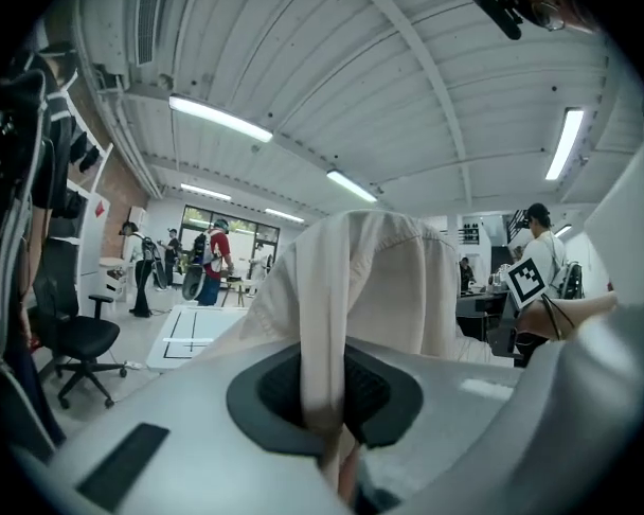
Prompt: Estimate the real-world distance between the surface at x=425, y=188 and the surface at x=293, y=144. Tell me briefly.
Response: approx 9 feet

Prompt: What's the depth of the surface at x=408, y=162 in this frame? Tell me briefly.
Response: It's 7 feet away.

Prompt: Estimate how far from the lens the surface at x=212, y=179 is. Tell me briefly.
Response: 10 feet, roughly.

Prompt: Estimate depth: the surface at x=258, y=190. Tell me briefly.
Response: Depth: 12 feet.

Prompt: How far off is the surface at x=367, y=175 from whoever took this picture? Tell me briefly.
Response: The surface at x=367, y=175 sits about 9 feet away.

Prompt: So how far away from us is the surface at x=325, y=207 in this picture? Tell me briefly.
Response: Somewhere near 15 feet.

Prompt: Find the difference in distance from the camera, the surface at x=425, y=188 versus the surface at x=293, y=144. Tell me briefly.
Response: Something like 2 feet.

